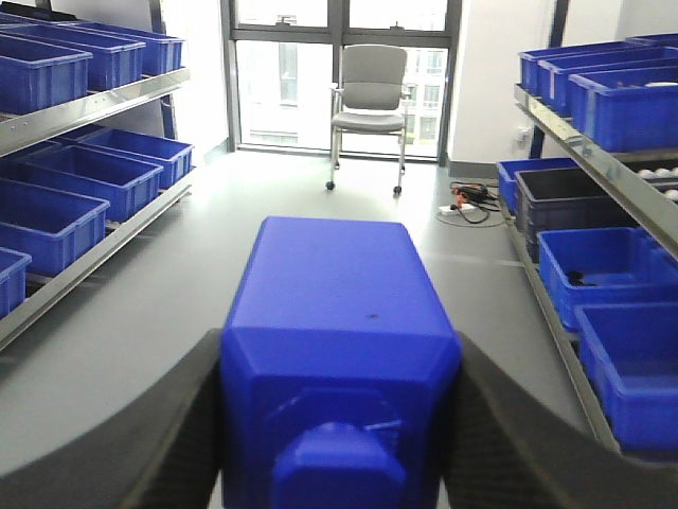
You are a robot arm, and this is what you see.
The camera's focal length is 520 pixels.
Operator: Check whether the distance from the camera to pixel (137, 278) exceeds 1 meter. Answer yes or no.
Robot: yes
